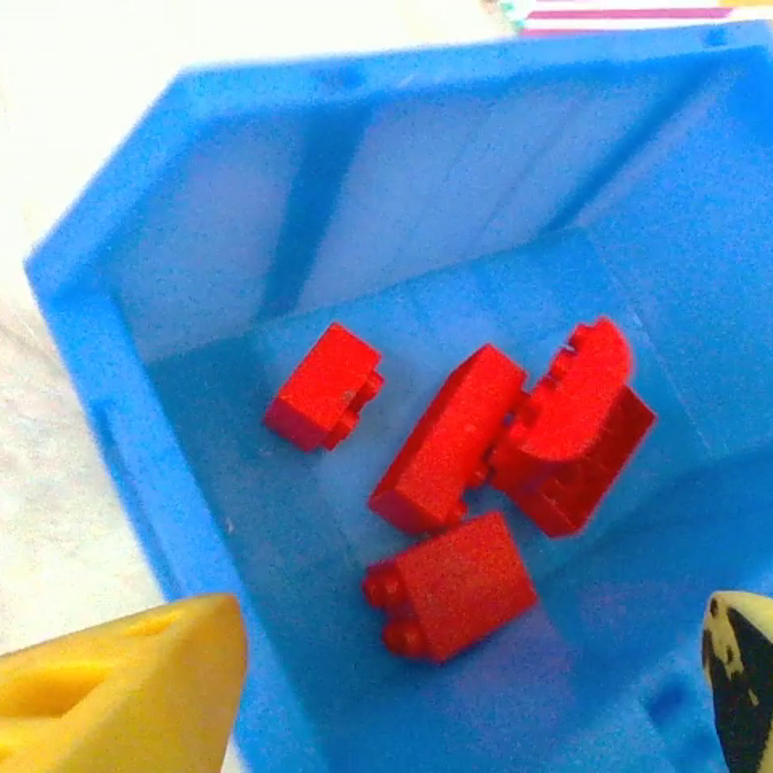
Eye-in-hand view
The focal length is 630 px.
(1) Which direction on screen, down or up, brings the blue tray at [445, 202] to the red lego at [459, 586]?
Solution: down
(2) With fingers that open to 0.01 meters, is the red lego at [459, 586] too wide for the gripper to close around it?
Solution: Yes.
